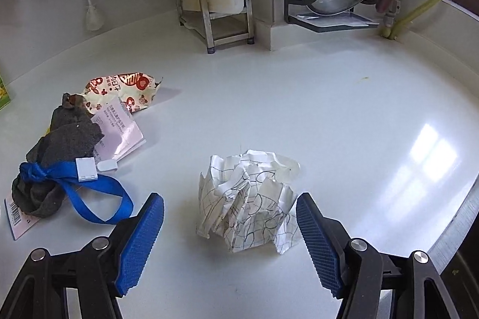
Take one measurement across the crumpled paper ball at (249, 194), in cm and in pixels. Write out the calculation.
Physical span ≈ 6.1 cm
Edge pixels: (248, 249), (251, 149)
Apparent span = sqrt((251 - 248)^2 + (249 - 149)^2) = 100 px
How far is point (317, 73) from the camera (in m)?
0.279
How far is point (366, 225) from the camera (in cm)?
13.8
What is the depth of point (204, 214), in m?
0.129
